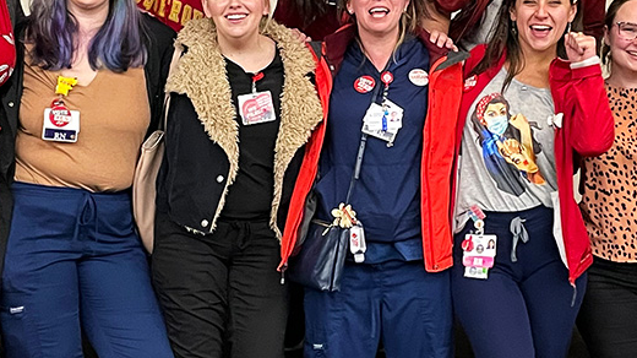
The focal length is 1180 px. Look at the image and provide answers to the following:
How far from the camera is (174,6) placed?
3424 mm

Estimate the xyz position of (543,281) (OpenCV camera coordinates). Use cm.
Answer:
(58, 27, 308)

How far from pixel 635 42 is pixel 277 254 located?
3.59 feet

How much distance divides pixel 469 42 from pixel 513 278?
2.34ft

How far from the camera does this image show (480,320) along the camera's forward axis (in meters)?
3.03

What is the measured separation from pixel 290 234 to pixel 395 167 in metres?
0.32

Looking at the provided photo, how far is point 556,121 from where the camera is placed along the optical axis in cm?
302

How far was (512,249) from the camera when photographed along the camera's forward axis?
10.1 ft

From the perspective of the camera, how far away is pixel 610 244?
311 cm

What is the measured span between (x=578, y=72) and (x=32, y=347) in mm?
1534

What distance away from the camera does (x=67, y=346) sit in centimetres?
302

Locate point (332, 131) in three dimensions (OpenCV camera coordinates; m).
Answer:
(0.04, -0.12, 3.11)

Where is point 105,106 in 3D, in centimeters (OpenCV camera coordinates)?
(-54, -19, 301)

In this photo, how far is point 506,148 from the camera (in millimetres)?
3064

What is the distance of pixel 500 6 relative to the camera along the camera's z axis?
3.27m

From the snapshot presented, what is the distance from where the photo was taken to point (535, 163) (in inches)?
120

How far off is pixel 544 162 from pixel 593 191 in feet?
0.62

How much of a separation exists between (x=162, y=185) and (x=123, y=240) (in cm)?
17
